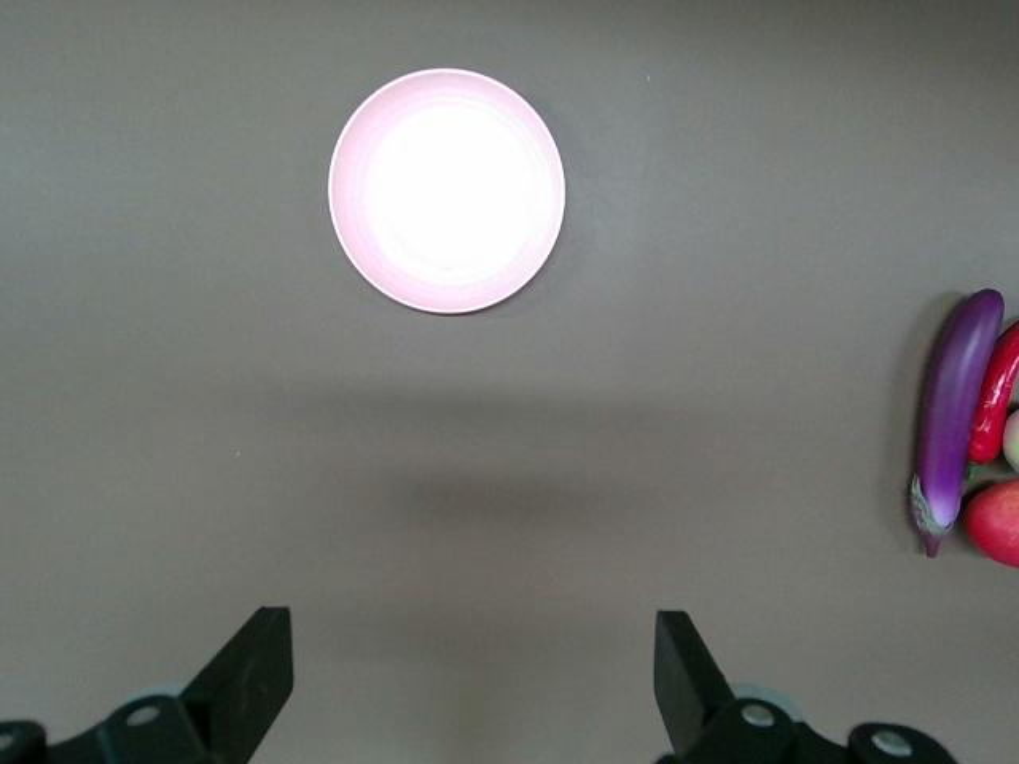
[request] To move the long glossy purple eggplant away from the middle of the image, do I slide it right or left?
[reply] right
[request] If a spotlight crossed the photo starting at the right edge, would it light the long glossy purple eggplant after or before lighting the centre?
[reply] before
